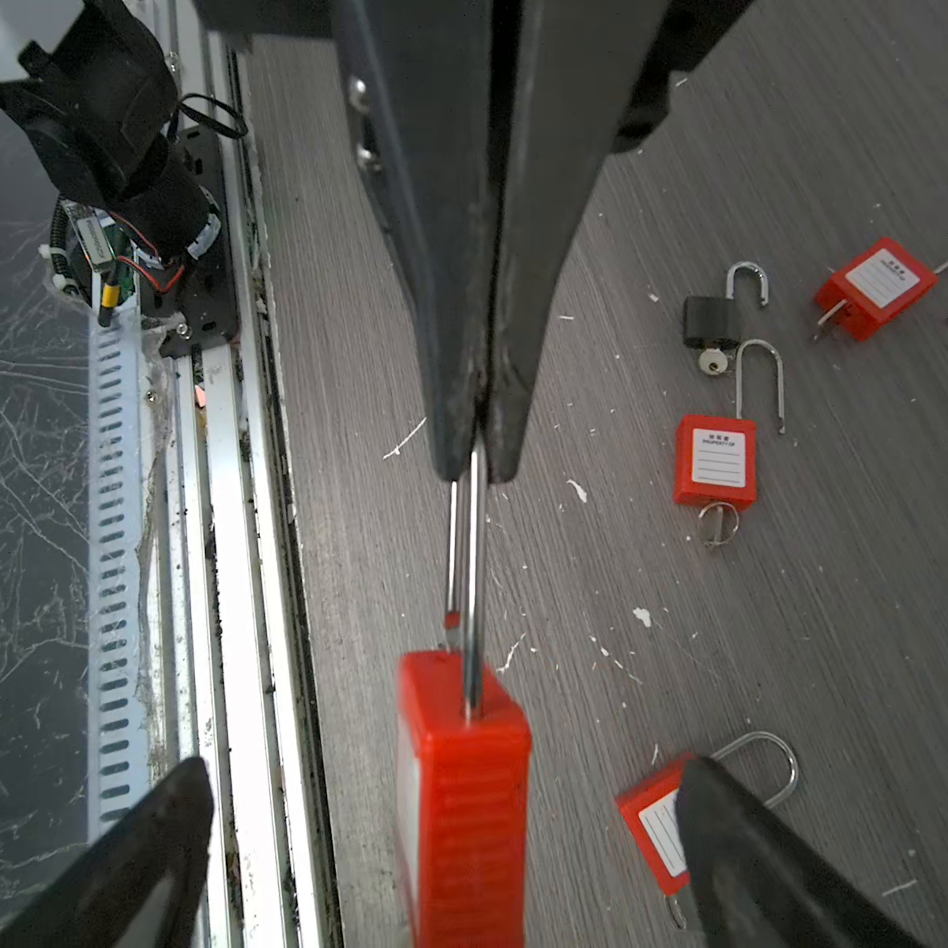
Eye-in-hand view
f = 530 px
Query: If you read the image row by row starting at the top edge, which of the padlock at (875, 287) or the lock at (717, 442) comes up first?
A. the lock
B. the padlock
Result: B
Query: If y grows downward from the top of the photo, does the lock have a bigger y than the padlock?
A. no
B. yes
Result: B
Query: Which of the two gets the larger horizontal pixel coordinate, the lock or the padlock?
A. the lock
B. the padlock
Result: B
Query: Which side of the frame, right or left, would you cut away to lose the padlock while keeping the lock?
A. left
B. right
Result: B
